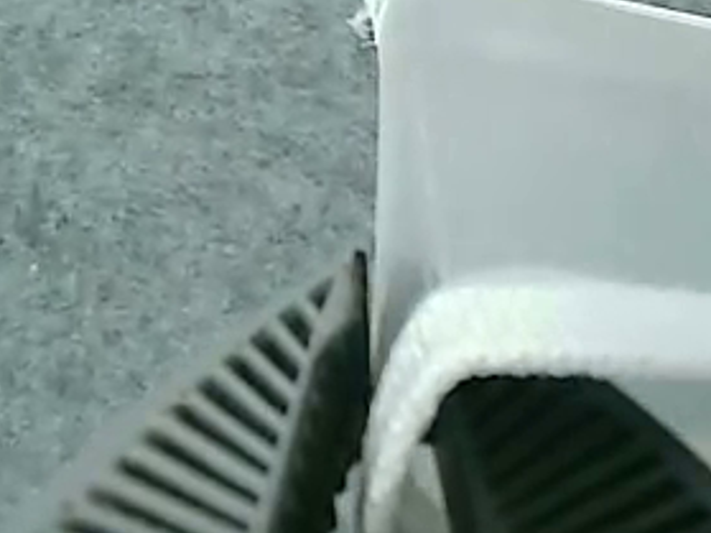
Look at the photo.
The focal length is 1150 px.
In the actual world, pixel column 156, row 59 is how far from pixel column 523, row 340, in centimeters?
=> I'd say 24.3 cm.
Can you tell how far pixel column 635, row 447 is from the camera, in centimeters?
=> Looks like 9.9 cm.
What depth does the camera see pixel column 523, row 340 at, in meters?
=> Close to 0.107 m.
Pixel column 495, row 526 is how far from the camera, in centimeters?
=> I'd say 9.5 cm.
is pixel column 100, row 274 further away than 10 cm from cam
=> Yes.
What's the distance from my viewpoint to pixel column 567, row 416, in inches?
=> 4.1 in.
